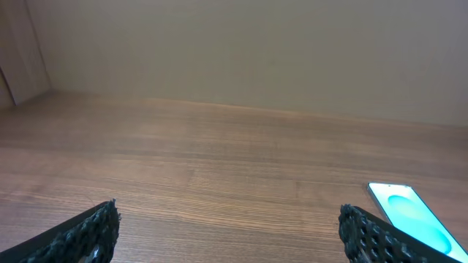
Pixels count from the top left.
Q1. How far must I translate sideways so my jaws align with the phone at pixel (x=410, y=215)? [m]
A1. Probably 0.244 m right.

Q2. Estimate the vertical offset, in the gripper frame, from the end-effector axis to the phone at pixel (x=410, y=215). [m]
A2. The gripper should go 0.175 m down.

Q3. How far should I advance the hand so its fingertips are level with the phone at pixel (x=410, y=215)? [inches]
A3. Approximately 6.7 in.

